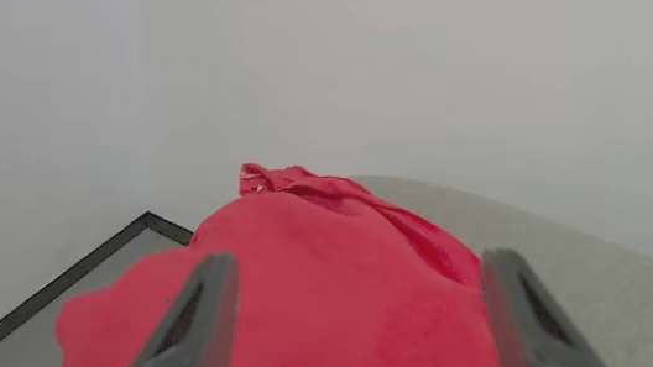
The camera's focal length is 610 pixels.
The Euclidean distance from the surface at (x=475, y=22) to the surface at (x=313, y=235) measures 28.9cm.
Checking the surface at (x=605, y=178) against the surface at (x=325, y=158), the farther from the camera turns out to be the surface at (x=325, y=158).
Of the two, the surface at (x=313, y=235) and the surface at (x=475, y=22), the farther is the surface at (x=475, y=22).
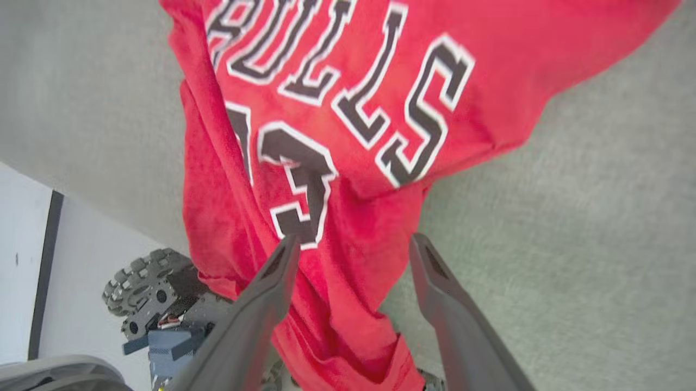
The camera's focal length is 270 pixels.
The Euclidean distance from the surface at (x=486, y=64) to the red fabric at (x=353, y=81) measures 5.9cm.
Checking the red fabric at (x=353, y=81) against the surface at (x=204, y=64), the farther from the camera turns out to be the surface at (x=204, y=64).
Of the two, the surface at (x=505, y=239) and the surface at (x=530, y=68), the farther is the surface at (x=505, y=239).
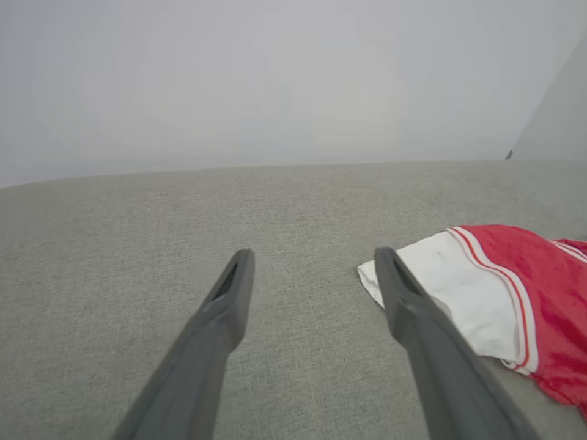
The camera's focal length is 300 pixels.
The Euclidean distance from the surface at (x=119, y=172) to the surface at (x=343, y=226) measures 39.6cm.
Checking the surface at (x=383, y=201) against the surface at (x=387, y=294), the farther from the camera turns out to be the surface at (x=383, y=201).
Of the two, the surface at (x=101, y=150) and the surface at (x=343, y=226), the farther is the surface at (x=101, y=150).
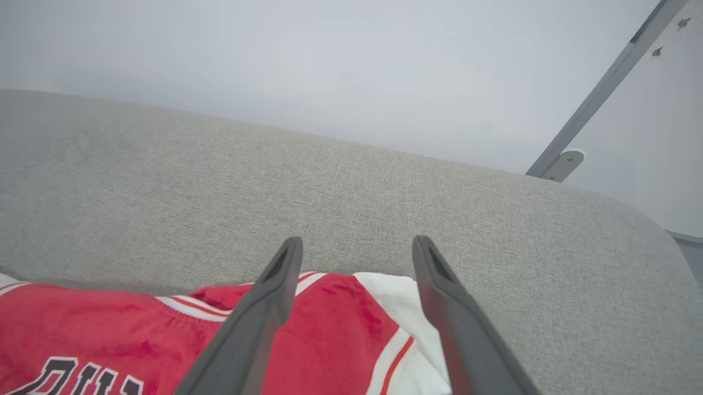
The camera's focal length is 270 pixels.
The Euclidean distance from the surface at (x=607, y=80) to the stretched white sleeve at (x=407, y=296) measures 45.6cm.
Checking the surface at (x=86, y=283) against the surface at (x=581, y=74), the farther from the camera turns out to be the surface at (x=581, y=74).
Of the two, the stretched white sleeve at (x=407, y=296) and the surface at (x=83, y=22), the farther is the surface at (x=83, y=22).
